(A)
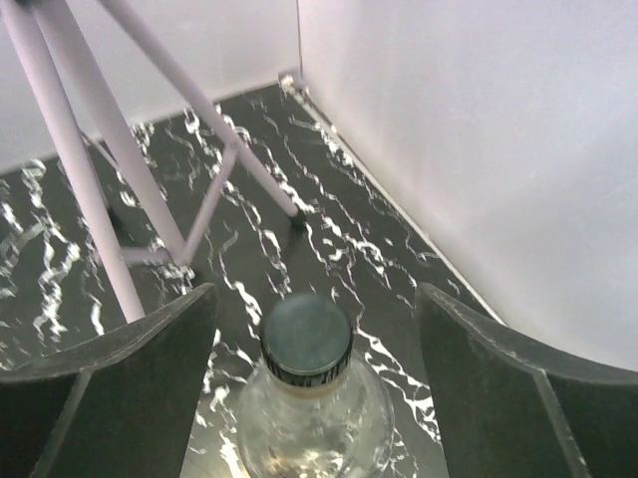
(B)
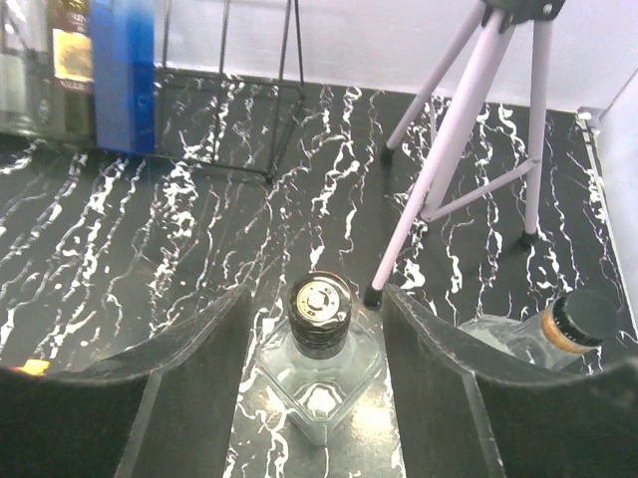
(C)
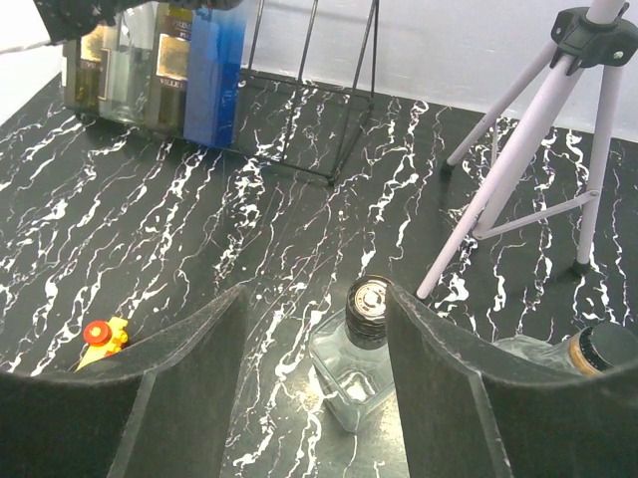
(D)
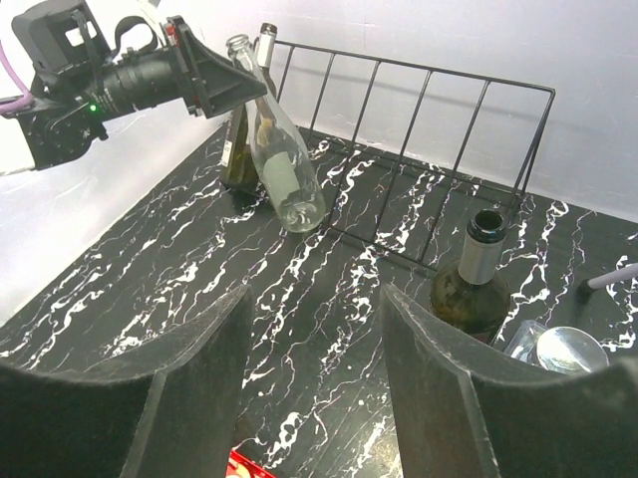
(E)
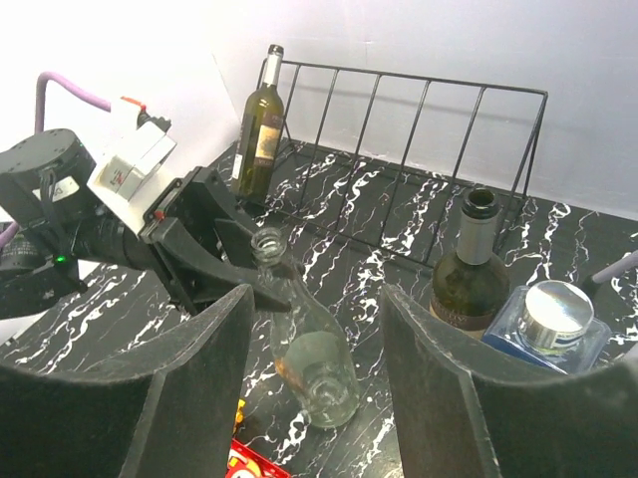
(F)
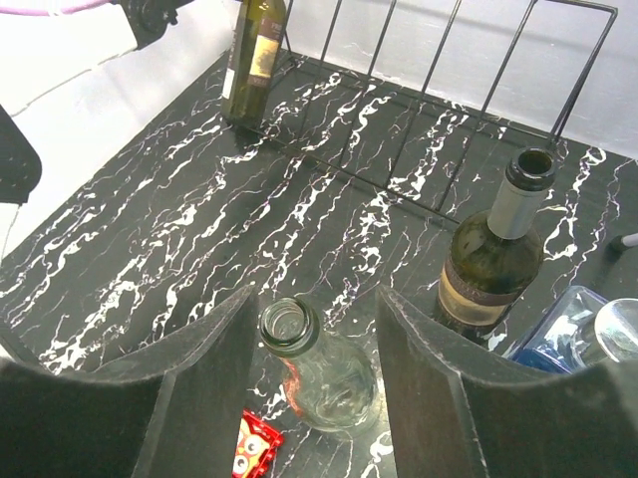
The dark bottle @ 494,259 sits 0.300 m from the camera.
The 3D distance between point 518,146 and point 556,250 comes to 0.182 m.
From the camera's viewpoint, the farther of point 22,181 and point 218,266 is point 218,266.
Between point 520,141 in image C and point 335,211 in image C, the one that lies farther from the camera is point 335,211 in image C.
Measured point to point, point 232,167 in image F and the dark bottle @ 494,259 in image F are 0.488 m apart.
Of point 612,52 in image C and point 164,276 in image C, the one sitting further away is point 164,276 in image C.
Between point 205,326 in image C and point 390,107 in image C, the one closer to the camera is point 205,326 in image C.
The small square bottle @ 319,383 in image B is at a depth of 0.224 m.
